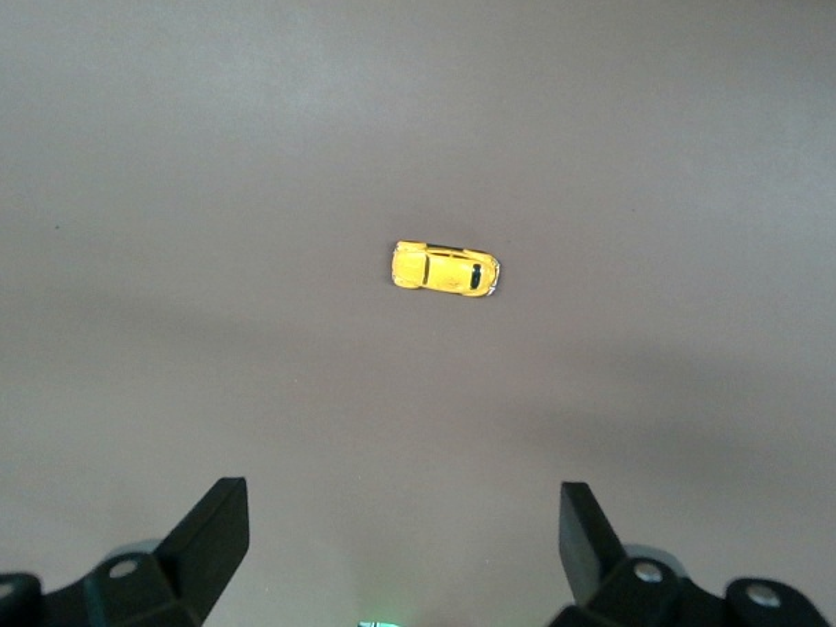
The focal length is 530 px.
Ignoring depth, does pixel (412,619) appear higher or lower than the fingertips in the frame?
Lower.

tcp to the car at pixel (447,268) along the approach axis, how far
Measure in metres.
0.37 m.

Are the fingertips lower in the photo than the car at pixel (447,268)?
Yes.

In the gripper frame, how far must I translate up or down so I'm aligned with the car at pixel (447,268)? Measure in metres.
0.05 m up.

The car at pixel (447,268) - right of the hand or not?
Yes.

